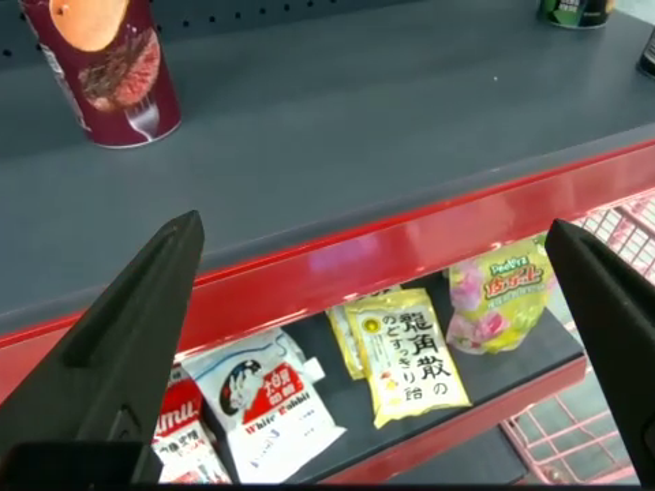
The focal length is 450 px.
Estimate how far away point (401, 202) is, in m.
0.25
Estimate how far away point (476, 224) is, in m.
0.27
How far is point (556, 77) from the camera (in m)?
0.36
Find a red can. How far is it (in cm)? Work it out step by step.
Location: (100, 68)
Endpoints: (57, 80), (162, 48)
Size in the image = √((162 - 57)² + (80 - 48)²) = 110 px
True size ≈ 6.7 cm
Depth = focal length × true size / size in the image = 450 × 6.7 / 110 = 27.4 cm
